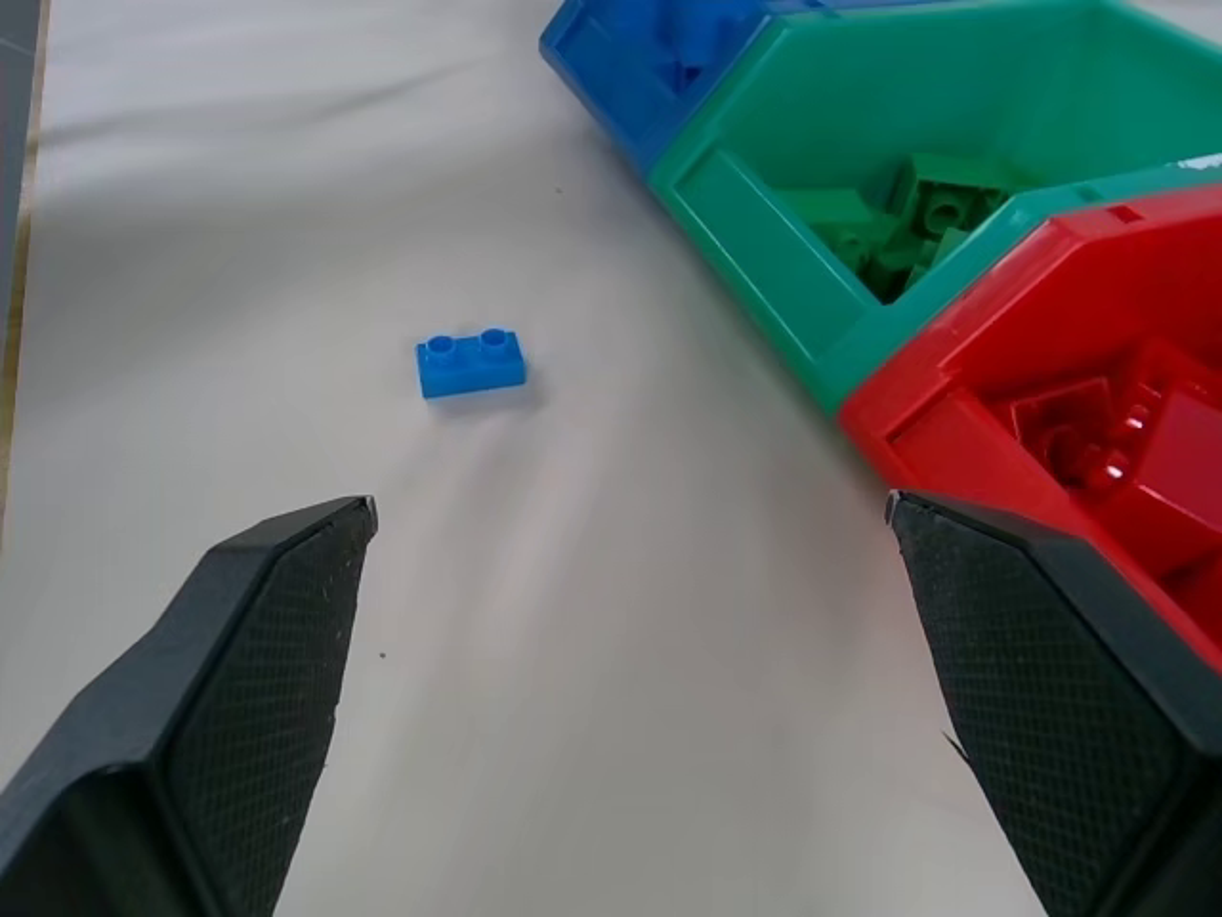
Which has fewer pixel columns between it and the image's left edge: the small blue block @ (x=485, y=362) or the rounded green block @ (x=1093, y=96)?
The small blue block.
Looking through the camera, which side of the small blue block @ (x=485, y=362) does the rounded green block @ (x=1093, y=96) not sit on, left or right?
Left.
